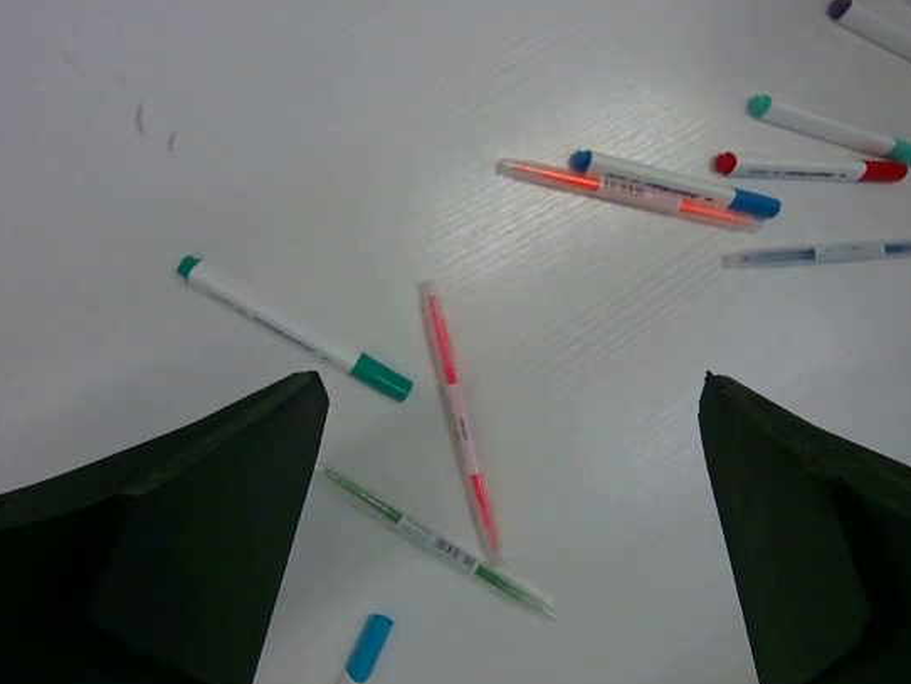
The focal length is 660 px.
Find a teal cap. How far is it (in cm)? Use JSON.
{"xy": [370, 372], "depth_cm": 32.4}
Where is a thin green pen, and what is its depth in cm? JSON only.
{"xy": [412, 528], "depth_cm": 33.2}
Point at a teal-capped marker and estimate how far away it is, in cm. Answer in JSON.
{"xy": [199, 273], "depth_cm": 30.6}
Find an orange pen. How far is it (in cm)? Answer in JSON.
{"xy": [456, 402], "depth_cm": 33.5}
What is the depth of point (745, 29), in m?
0.373
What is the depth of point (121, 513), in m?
0.078
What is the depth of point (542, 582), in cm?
35.2
